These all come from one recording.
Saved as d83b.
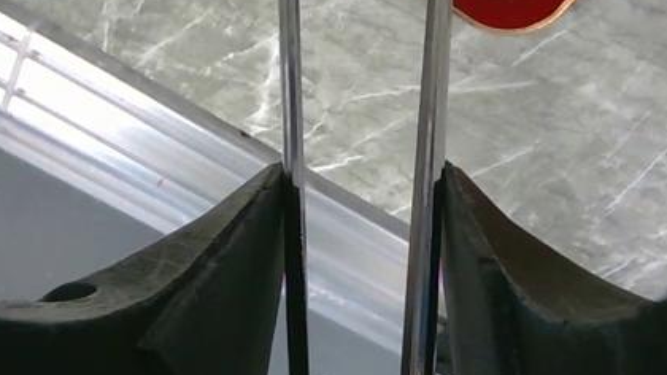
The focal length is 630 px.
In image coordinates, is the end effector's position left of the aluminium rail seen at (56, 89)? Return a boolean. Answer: false
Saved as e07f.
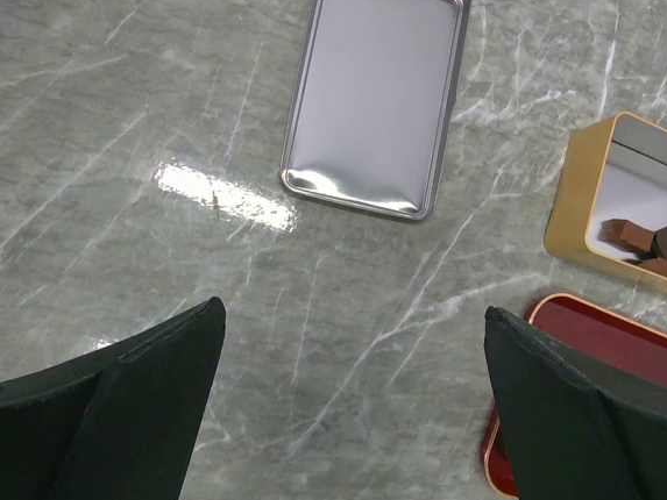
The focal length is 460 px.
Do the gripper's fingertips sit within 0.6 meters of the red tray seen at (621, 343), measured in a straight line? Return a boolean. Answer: true
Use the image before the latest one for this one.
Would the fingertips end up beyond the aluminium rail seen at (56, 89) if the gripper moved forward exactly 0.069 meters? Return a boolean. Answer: false
